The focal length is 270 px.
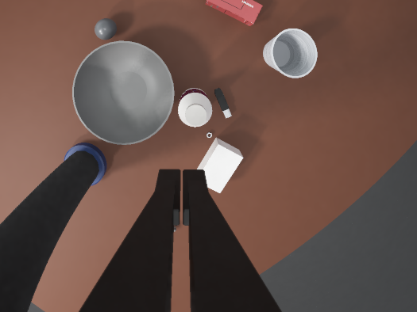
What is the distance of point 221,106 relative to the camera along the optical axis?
0.49 meters

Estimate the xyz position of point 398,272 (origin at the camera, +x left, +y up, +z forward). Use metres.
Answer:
(-1.536, -0.932, 1.661)

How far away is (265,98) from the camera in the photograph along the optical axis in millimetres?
497

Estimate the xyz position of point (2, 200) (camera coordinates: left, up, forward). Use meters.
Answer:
(0.512, -0.113, 0.532)

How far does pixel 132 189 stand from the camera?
54.3cm

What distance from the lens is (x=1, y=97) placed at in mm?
450

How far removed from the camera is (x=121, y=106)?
479mm

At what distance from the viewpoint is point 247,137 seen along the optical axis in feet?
1.71

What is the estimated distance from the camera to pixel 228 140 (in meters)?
0.52

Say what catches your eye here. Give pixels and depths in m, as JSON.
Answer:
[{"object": "bowl", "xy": [123, 92], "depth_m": 0.470}, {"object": "cup", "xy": [291, 53], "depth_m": 0.460}, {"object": "block", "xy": [220, 164], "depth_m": 0.489}, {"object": "plug", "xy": [222, 102], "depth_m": 0.483}, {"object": "box", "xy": [234, 4], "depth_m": 0.404}, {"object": "bottle", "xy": [195, 108], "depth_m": 0.370}]

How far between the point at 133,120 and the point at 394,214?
170.1cm

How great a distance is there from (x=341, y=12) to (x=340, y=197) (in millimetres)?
414

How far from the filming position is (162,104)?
0.47 m

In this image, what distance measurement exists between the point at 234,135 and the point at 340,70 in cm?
26.0
